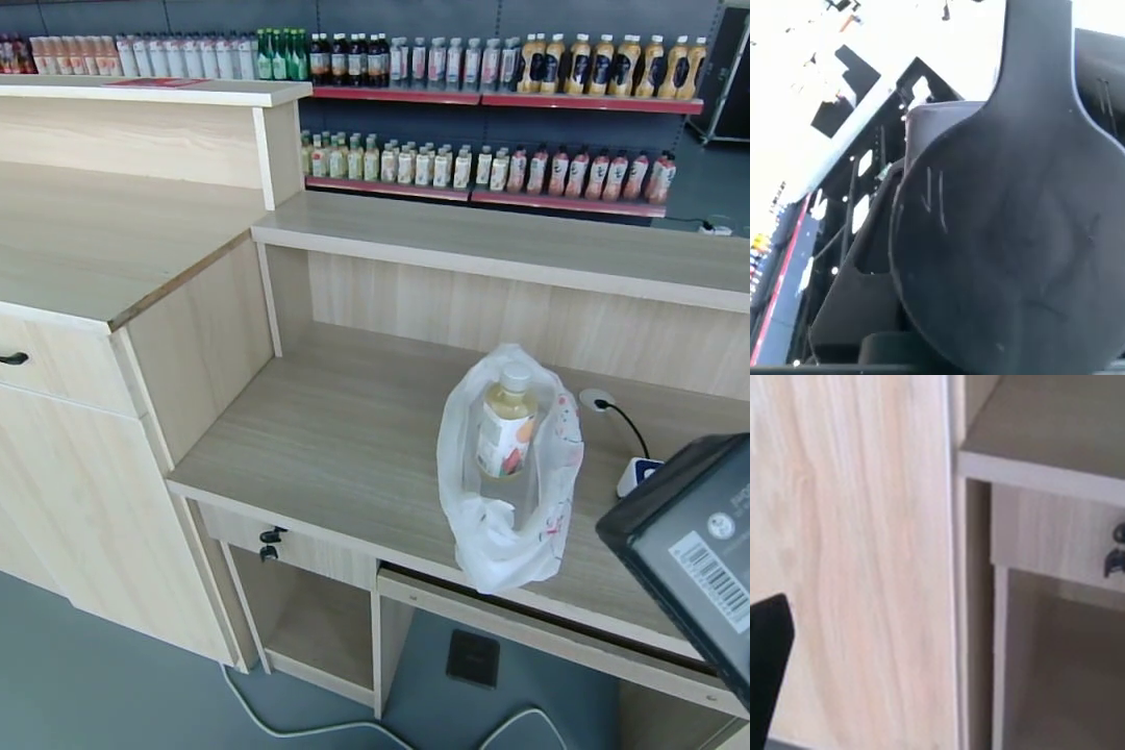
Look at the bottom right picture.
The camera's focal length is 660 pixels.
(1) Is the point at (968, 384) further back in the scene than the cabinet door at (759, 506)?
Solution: No.
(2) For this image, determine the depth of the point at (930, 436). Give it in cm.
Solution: 56.5cm.
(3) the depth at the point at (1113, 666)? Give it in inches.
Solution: 39.1in.
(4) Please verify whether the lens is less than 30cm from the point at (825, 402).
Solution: No.
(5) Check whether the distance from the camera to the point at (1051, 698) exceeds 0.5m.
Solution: Yes.
